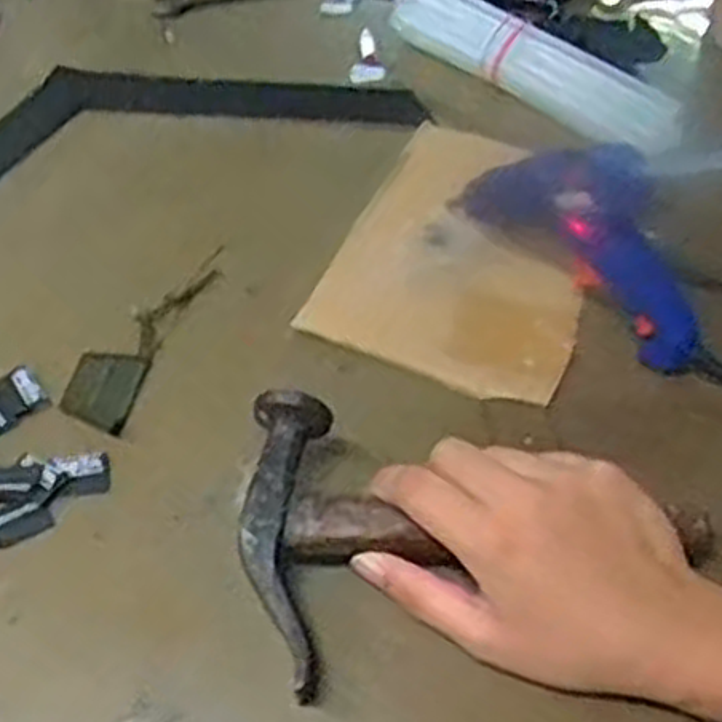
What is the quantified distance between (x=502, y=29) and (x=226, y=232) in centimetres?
20.5

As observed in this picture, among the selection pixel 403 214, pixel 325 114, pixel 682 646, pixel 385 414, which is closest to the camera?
pixel 682 646

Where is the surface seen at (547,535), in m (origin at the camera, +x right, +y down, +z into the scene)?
(0.069, 0.065, 0.396)

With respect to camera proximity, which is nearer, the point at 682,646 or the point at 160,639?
the point at 682,646

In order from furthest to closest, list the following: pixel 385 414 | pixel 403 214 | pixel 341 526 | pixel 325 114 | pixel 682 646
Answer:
pixel 325 114 > pixel 403 214 > pixel 385 414 > pixel 341 526 > pixel 682 646

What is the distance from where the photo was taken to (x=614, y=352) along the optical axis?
52.4 cm

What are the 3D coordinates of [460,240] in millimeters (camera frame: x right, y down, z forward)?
(51, -61, 557)

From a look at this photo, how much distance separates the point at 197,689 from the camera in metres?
0.41

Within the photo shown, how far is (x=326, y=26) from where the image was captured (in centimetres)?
69.9

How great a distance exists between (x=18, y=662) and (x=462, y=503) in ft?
0.60

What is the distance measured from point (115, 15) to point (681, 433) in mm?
449

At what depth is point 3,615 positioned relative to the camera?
0.43 m

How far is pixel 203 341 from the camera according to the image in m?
0.53

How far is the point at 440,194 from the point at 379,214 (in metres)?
0.04

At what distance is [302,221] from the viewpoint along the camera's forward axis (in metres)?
0.57

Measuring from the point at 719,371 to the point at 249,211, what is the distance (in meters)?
0.26

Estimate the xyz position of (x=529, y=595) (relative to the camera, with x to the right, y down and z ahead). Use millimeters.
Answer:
(62, 86, 392)

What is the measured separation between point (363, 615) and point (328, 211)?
0.23 meters

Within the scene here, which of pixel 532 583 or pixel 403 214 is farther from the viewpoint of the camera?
pixel 403 214

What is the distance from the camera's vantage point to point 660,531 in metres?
0.41

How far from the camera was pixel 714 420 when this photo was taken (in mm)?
494

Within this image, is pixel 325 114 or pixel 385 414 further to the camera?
pixel 325 114

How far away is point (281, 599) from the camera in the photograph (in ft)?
1.36
